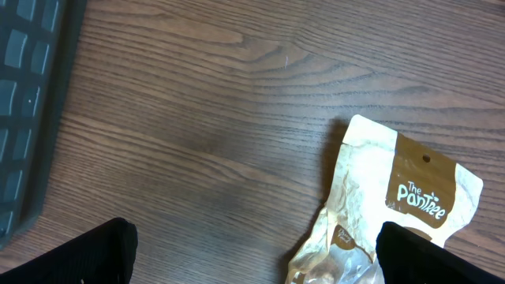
**Question:** how far do the fingers have to go forward to get to the dark grid
Report lengths in centimeters. Leave out the unit.
**Answer:** 13.2

**Question:** wrist cam: the dark grid above or below the jaws' center line, how far
Report lengths in centimeters. Leave out the unit. Positive means up.
**Answer:** 2.8

**Question:** Robot, how far forward along the gripper's axis is the packet from your fingertips in centimeters? Leave out the unit.
**Answer:** 9.8

**Question:** side-to-side offset of the dark grid from fingertips
Report lengths in centimeters. Leave out the unit. Count right as positive.
**Answer:** -17.7

